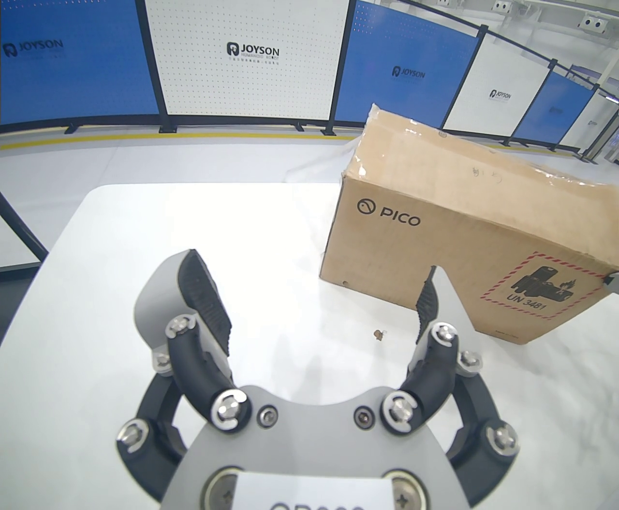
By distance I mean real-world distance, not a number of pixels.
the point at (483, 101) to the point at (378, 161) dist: 3538 mm
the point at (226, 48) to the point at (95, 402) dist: 2255 mm
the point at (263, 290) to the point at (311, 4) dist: 2307 mm
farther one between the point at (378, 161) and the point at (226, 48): the point at (226, 48)
